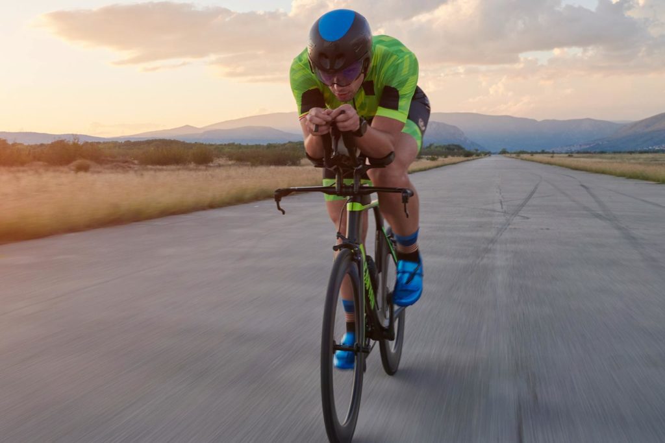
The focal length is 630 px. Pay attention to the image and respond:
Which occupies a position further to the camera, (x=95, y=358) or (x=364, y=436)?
(x=95, y=358)

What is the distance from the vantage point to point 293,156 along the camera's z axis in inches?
2559

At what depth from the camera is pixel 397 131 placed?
9.23 feet

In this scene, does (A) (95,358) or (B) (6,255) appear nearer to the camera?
(A) (95,358)

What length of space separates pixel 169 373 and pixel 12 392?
74cm

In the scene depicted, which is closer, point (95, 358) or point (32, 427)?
point (32, 427)

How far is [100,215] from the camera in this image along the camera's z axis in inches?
410

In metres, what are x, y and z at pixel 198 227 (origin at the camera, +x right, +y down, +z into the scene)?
(-2.11, 0.09, 9.91)

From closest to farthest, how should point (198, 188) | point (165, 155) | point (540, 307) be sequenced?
point (540, 307), point (198, 188), point (165, 155)

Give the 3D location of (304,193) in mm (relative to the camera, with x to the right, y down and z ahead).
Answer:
(-850, -841, 18922)

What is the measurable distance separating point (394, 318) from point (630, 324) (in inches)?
82.4

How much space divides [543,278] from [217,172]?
32108 mm

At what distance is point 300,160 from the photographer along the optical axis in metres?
69.4

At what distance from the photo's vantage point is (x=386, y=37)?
3.24 metres

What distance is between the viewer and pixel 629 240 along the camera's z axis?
8.39m

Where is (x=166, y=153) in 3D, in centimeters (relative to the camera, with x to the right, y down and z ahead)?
(-1396, -574, 5288)

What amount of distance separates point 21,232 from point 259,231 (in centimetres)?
329

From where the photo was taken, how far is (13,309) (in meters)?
4.70

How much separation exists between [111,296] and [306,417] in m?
2.92

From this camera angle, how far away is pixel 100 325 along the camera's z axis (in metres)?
4.26

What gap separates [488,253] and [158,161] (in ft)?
157

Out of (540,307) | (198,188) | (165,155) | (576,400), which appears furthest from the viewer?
(165,155)

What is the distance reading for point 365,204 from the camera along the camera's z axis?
9.46ft
